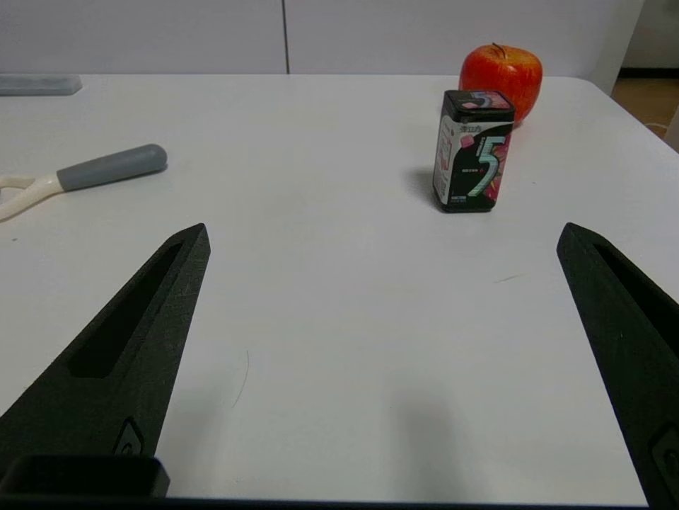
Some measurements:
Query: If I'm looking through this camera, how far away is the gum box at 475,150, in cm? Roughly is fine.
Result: 32cm
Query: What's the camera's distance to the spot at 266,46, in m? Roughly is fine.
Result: 0.62m
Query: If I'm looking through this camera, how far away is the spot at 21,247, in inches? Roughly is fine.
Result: 13in
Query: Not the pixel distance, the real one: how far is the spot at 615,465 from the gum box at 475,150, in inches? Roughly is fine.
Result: 8in
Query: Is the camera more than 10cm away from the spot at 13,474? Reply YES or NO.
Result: NO
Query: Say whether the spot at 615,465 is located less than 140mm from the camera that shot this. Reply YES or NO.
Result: NO
